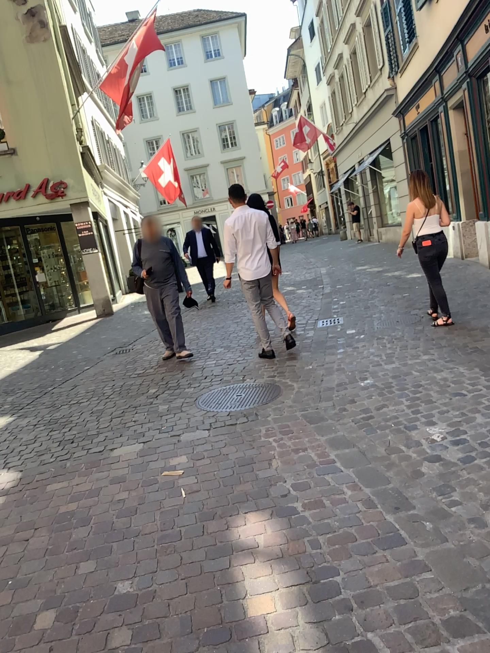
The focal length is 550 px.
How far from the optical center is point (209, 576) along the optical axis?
2174mm

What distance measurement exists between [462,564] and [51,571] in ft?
5.60

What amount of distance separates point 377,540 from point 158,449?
5.75 ft

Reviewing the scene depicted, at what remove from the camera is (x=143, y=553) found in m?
2.41

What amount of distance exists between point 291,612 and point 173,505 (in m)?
1.05

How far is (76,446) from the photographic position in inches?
154

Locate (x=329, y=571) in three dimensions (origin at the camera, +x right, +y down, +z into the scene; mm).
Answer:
(319, 947, 2098)

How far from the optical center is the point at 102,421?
438 cm

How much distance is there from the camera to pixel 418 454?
295 cm

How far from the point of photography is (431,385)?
3902 millimetres

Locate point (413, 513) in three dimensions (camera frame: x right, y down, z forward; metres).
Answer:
(0.74, 0.83, 2.42)

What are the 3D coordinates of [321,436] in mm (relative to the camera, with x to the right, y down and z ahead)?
(474, 700, 3432)

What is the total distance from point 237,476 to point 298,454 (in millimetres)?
416

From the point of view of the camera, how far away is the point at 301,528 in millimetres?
2420

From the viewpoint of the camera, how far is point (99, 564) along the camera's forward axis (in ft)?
7.83

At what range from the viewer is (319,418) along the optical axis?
374 centimetres
